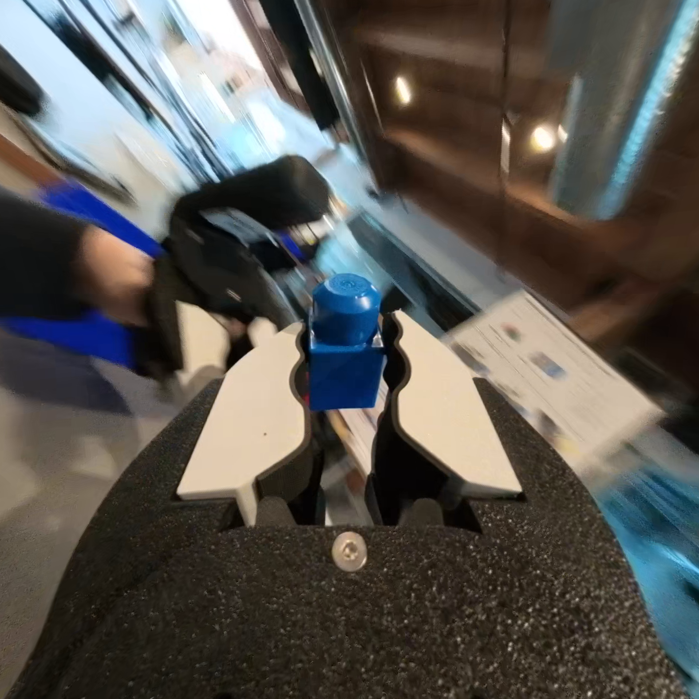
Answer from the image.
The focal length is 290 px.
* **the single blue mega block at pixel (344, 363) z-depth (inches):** 4.7
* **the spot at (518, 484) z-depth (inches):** 2.4
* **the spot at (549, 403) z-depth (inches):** 19.2
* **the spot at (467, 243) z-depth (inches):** 182.9
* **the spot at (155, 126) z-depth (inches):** 135.7
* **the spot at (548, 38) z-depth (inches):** 59.0
